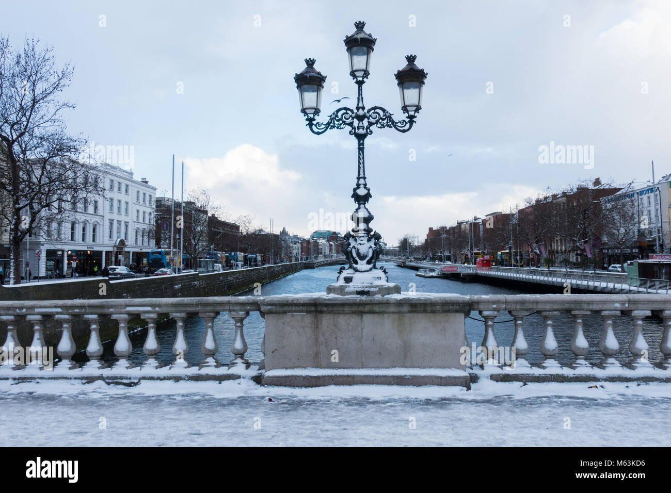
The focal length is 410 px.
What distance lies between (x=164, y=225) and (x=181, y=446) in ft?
141

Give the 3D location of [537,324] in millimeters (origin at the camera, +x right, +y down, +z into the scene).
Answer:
(11029, 4279, 22484)

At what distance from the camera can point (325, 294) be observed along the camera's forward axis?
18.5ft

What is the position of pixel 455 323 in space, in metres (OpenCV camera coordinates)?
(1.41, 0.91, 4.84)

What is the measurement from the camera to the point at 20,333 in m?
12.6

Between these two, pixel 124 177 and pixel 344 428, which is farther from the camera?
pixel 124 177

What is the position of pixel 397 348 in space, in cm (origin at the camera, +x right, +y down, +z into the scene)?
(73, 120, 486)

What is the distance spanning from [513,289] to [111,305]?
54.4m

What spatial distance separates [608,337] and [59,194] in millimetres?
22514

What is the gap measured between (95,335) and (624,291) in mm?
34856

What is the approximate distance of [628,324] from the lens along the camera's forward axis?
70.9 ft

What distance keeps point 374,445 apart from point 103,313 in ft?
12.7

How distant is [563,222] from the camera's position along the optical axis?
50.4m

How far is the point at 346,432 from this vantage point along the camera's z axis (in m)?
3.59

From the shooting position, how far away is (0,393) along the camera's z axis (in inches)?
187

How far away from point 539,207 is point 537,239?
4.96m

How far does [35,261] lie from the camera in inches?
1686

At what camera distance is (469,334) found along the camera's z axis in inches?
754

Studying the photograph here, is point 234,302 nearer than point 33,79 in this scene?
Yes

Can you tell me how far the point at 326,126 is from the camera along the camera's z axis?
21.6ft
